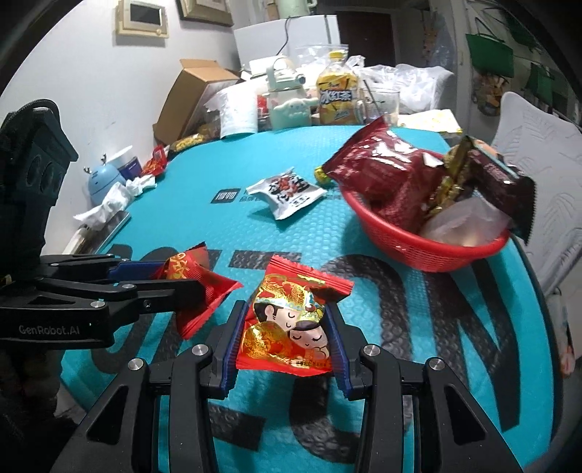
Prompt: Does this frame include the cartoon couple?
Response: yep

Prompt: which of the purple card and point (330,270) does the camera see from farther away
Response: The camera can't see the purple card from here.

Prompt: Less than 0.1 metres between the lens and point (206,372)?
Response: yep

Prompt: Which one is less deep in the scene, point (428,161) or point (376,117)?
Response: point (428,161)

